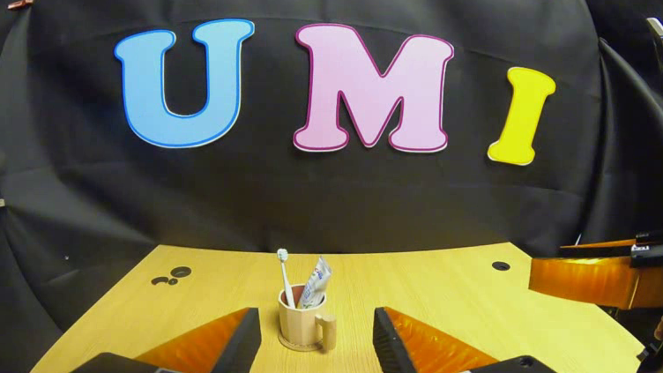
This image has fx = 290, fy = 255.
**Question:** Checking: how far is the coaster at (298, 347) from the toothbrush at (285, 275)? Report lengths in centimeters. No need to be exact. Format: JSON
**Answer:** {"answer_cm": 15}

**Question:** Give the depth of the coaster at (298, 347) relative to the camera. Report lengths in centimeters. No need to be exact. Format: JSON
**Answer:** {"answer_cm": 42}

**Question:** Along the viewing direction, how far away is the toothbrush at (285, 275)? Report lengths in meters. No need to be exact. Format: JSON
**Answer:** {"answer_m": 0.45}

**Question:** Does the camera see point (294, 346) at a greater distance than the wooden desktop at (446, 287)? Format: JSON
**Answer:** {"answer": false}

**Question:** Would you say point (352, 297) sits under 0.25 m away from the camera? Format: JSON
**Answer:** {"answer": false}

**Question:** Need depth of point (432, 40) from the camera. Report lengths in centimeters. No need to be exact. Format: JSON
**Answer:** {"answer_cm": 55}

